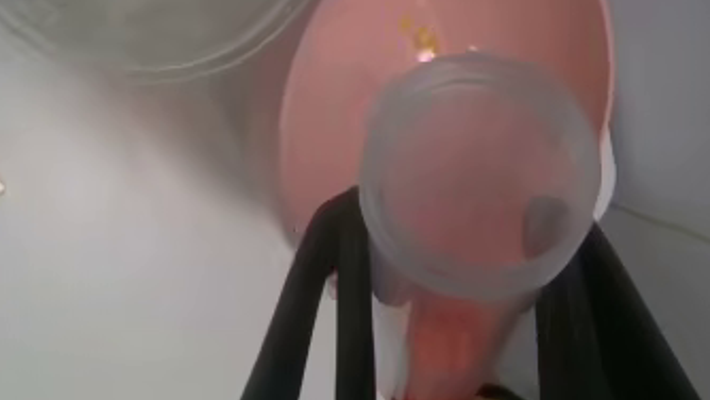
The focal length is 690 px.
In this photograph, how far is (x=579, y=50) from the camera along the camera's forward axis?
0.274m

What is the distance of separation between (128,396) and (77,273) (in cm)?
6.1

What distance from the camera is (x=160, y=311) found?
0.276 meters

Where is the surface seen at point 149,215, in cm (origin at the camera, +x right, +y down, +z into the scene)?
(-7.6, 0.6, 26.2)

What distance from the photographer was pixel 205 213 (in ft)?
0.901

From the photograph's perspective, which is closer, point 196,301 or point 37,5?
point 37,5

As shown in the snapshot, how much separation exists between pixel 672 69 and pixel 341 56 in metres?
0.181

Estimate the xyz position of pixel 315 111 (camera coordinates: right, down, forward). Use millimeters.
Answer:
(-15, -34, 274)

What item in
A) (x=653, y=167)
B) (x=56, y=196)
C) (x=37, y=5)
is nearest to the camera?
(x=37, y=5)

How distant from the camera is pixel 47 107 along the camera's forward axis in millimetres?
231

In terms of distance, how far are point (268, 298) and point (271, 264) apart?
17 mm

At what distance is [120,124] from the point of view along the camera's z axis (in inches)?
9.67

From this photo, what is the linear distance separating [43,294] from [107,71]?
82 mm

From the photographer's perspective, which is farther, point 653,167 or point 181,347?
point 653,167

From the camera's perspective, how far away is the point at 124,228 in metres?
0.258

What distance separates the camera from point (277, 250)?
0.298 metres

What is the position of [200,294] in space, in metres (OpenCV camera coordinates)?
(-0.063, 0.039, 0.284)

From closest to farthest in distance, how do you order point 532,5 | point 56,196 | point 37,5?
point 37,5 < point 56,196 < point 532,5

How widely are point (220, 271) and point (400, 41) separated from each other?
120 millimetres

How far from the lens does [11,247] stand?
0.781 ft

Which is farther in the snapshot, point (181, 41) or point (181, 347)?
point (181, 347)

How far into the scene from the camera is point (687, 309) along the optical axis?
0.447 m

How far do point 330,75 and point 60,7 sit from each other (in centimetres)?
9.8
